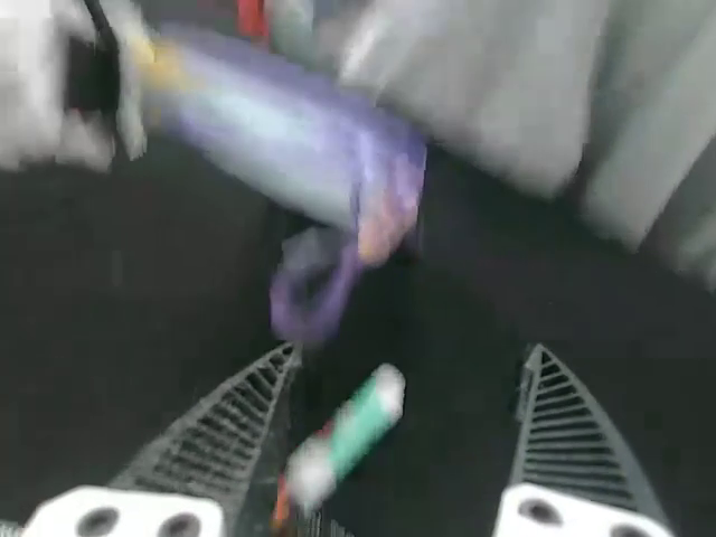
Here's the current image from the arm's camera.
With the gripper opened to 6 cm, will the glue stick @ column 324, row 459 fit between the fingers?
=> yes
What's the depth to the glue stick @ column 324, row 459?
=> That's 27.1 cm.
